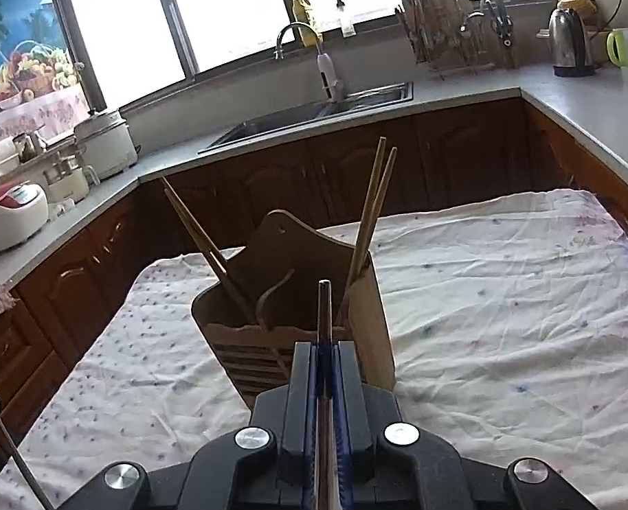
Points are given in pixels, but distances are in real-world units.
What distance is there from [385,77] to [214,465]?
6.158ft

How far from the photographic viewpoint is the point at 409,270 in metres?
0.552

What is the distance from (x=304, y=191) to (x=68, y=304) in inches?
34.83

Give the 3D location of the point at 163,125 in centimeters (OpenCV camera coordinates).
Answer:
(-81.7, -69.7, 211.1)

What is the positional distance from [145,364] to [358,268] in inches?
14.44

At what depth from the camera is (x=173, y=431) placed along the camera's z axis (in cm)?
41.2

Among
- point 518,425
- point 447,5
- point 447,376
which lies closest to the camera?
point 518,425

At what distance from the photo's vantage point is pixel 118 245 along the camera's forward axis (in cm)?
143.3

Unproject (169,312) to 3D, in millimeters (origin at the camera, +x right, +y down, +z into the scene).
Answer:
(-229, 92, 640)

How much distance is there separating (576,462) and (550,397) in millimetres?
72

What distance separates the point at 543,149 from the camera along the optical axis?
102.8 cm

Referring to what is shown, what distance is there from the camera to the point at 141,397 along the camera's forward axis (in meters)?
0.474

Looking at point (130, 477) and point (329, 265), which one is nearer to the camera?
point (130, 477)

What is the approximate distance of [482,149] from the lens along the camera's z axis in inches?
49.10

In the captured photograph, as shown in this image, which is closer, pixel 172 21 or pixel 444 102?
pixel 444 102

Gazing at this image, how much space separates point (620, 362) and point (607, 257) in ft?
0.561

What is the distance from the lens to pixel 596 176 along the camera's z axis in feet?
2.151

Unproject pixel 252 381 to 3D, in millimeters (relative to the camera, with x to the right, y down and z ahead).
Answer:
(-58, 119, 382)

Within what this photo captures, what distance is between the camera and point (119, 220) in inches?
57.30

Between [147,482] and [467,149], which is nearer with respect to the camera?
[147,482]

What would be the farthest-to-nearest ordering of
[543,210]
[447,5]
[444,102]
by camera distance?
[447,5]
[444,102]
[543,210]

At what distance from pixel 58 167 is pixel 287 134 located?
3.230ft

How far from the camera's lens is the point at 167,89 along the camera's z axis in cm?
207.7
